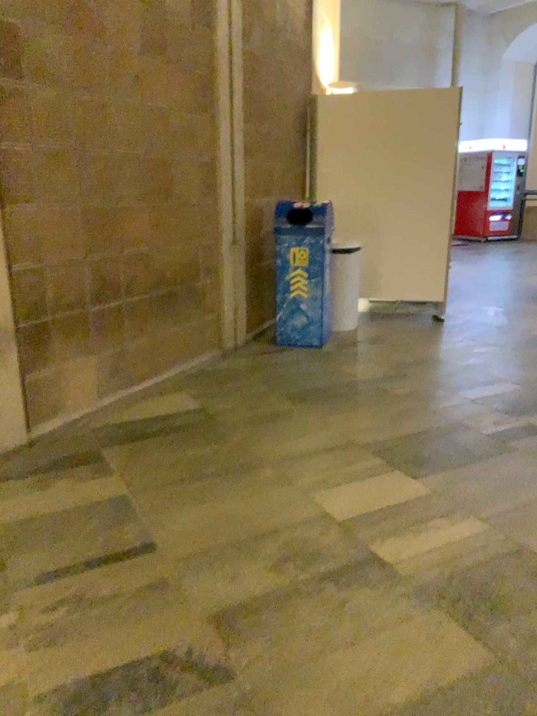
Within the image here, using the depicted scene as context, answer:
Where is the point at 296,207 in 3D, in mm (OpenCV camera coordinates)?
(213, -1047, 4375)

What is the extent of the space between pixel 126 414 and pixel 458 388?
6.21ft

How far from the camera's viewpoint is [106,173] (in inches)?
119

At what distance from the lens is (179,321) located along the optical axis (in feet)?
12.3

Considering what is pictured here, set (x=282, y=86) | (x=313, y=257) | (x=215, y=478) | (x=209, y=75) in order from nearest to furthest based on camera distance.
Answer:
1. (x=215, y=478)
2. (x=209, y=75)
3. (x=313, y=257)
4. (x=282, y=86)

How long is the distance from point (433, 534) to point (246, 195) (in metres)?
2.99

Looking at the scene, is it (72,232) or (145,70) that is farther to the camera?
(145,70)

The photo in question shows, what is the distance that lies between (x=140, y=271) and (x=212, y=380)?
81 centimetres

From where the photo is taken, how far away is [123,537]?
2035 millimetres

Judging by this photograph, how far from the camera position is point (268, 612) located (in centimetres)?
166

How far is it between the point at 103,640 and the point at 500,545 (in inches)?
49.8

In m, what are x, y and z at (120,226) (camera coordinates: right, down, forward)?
(-0.78, -0.65, 3.16)

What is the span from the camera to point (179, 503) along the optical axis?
2254 millimetres

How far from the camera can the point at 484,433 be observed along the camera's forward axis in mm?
2861

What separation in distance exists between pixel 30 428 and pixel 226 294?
1.80 meters

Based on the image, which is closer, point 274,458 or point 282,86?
point 274,458

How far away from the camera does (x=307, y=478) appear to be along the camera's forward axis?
2.44 metres

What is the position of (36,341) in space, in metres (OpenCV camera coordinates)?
(-1.06, -0.04, 2.74)

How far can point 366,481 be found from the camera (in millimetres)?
2418

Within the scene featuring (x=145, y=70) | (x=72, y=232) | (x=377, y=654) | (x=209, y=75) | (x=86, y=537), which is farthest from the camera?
(x=209, y=75)

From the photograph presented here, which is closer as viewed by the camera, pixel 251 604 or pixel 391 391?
pixel 251 604

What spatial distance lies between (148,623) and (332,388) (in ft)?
6.78

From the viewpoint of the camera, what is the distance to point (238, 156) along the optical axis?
4121mm
